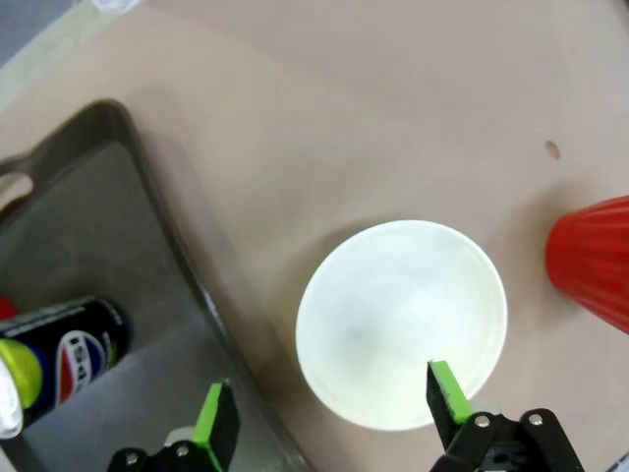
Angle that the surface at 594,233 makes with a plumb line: 9 degrees
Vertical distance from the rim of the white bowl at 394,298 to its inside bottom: 4.3 cm
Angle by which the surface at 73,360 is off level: 86 degrees
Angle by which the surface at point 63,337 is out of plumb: 2 degrees
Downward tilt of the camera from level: 88 degrees
